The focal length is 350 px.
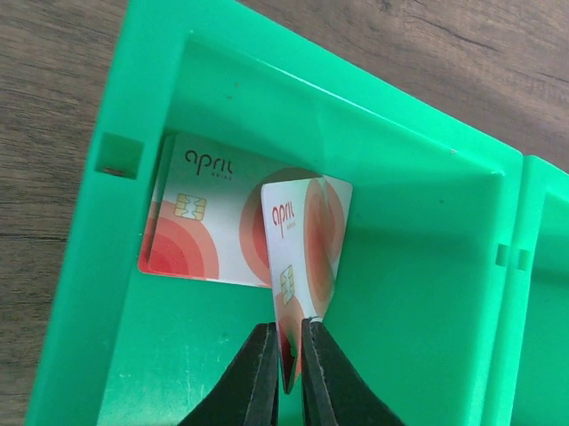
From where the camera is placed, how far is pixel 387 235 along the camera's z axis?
0.479ft

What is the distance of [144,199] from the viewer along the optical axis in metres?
0.061

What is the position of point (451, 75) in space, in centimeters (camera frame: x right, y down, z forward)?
(10.0, -8.6, 21.2)

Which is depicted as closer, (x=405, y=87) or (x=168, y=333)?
(x=168, y=333)

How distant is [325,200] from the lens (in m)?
0.160

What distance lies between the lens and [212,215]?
13.8 cm

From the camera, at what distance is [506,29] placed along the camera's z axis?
0.236m

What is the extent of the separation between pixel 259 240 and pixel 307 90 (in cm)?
8.2

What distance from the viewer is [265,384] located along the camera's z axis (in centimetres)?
6.4

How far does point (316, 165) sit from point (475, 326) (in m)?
0.082

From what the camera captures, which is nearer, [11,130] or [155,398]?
[11,130]

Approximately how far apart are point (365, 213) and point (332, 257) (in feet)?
0.085

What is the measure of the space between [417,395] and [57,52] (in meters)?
0.172

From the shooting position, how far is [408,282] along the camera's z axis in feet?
0.434

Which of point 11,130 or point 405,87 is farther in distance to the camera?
point 405,87

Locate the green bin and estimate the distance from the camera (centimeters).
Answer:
(418, 266), 12.9 centimeters

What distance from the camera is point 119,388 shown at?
0.130m

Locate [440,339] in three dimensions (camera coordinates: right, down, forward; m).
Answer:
(0.051, 0.041, 0.116)
